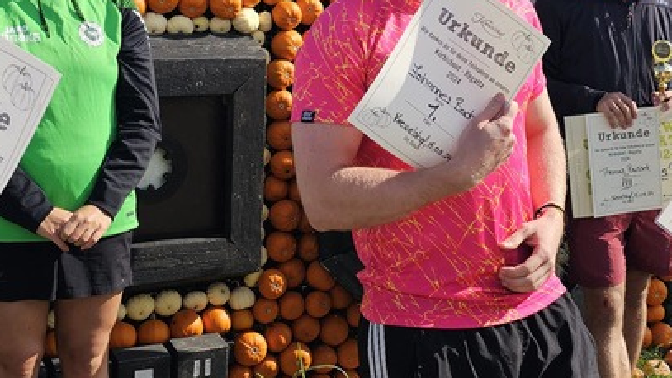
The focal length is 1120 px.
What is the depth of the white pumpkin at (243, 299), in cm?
415.6
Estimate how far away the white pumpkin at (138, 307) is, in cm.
393.7
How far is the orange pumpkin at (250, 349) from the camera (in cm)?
414.8
